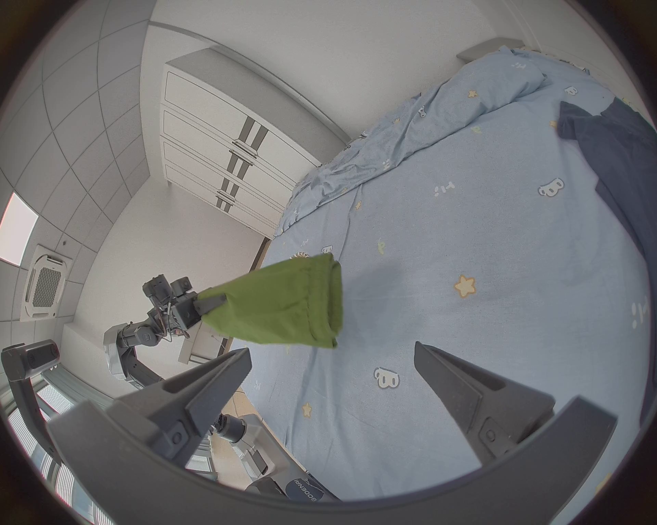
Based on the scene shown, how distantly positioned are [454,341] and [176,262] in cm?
380.0

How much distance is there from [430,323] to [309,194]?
84.9cm

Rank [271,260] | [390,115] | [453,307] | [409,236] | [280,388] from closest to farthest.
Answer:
[453,307] → [409,236] → [280,388] → [390,115] → [271,260]

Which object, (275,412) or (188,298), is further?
(275,412)

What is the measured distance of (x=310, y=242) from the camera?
30.10 inches

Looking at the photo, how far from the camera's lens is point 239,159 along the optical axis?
4.390 feet

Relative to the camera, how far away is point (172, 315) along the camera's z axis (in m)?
0.28

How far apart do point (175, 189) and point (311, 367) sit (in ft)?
13.59

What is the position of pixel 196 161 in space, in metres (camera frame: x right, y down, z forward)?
(-1.327, -1.034, 1.398)

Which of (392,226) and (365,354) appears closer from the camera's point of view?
(365,354)

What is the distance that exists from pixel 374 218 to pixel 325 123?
141.3 centimetres

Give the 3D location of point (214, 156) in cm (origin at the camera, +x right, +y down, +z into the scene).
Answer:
(-105.0, -98.9, 133.1)

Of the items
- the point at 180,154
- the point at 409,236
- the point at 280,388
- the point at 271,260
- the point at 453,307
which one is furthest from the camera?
the point at 180,154

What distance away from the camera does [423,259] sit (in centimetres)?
32.1

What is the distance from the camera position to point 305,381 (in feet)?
1.31

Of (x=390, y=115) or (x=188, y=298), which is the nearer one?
(x=188, y=298)

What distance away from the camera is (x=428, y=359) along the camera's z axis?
0.07m

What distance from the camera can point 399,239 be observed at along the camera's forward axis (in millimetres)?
392

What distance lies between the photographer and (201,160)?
1.38 metres

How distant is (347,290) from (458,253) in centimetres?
26.8

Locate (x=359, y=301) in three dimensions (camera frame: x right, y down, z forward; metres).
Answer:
(0.073, 0.089, 0.399)

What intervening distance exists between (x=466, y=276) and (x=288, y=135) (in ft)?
4.43

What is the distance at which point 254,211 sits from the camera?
202.0 centimetres
